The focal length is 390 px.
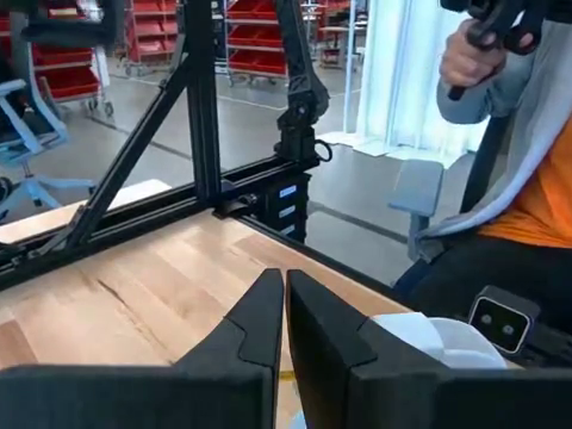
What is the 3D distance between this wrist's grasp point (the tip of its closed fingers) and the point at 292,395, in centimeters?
25.5

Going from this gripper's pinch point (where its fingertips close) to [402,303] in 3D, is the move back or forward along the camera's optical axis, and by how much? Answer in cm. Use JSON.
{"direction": "forward", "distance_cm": 33.6}

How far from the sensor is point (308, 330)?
0.082 metres

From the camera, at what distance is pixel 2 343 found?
0.349 m

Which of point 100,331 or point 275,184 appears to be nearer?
point 100,331

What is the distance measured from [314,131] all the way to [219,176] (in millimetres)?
252

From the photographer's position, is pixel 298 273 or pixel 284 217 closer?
pixel 298 273

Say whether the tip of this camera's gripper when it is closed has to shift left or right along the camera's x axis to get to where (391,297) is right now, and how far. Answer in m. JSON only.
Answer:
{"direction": "right", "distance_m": 0.120}

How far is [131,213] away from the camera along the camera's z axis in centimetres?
55.6

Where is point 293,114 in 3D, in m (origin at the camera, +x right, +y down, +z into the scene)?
(0.013, -0.192, 0.750)

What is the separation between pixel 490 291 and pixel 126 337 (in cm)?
35.0

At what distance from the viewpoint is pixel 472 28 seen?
419mm

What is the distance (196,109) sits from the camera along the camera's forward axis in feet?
1.808

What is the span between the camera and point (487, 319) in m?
0.370

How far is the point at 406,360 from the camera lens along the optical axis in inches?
2.40

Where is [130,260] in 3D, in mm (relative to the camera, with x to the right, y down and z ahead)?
(-203, 60, 487)

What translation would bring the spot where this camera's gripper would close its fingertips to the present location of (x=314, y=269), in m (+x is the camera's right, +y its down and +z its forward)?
(0.034, 0.051, 0.386)

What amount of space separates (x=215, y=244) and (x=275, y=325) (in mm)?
476

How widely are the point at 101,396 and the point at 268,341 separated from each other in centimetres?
3.4

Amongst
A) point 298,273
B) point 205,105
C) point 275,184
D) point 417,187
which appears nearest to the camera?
point 298,273

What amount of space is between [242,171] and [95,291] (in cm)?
35.3

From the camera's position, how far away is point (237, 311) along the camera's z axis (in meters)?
0.076

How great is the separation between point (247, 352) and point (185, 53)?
1.721 ft

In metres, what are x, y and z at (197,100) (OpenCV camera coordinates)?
(-0.128, -0.163, 0.545)

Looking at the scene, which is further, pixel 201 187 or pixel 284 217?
pixel 284 217

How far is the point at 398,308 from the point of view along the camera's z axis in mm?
439

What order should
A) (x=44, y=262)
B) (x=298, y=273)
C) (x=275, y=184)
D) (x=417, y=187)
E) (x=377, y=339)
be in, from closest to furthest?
(x=377, y=339)
(x=298, y=273)
(x=44, y=262)
(x=275, y=184)
(x=417, y=187)
